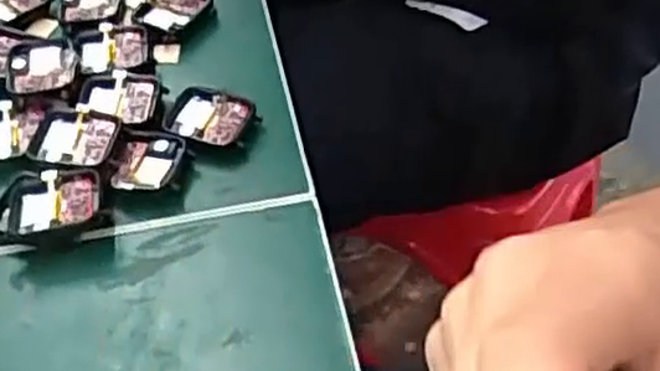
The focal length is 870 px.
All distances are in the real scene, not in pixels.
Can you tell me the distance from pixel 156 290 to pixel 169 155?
0.07 meters

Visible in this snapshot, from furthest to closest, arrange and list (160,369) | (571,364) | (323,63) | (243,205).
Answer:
1. (323,63)
2. (243,205)
3. (160,369)
4. (571,364)

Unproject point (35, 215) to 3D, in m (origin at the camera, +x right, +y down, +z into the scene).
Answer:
(-0.136, 0.013, 0.397)

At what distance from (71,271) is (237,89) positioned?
131 mm

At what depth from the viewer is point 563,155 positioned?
0.79 m

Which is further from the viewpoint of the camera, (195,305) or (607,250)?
(195,305)

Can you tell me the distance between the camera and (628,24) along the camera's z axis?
707 mm

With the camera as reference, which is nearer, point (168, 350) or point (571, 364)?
point (571, 364)

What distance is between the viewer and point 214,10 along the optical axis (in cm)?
51.7

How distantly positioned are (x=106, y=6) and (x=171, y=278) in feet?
0.64

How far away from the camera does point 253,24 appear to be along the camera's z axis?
506 mm

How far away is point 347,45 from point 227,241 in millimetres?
321

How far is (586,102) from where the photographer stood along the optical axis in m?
0.76

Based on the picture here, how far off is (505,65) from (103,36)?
1.155 feet

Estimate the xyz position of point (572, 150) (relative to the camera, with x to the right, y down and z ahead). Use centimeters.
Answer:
(21.7, -3.2, 78.9)

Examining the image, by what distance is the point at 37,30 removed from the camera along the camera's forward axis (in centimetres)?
50.6

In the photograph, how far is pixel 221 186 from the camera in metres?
0.43

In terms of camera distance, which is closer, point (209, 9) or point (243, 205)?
point (243, 205)

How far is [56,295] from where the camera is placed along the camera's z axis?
1.288 ft

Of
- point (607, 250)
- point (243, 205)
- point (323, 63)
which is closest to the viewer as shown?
point (607, 250)

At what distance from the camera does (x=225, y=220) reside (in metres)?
0.41

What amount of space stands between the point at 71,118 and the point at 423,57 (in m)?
0.34

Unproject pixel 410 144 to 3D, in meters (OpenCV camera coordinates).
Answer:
(0.070, -0.037, 0.775)
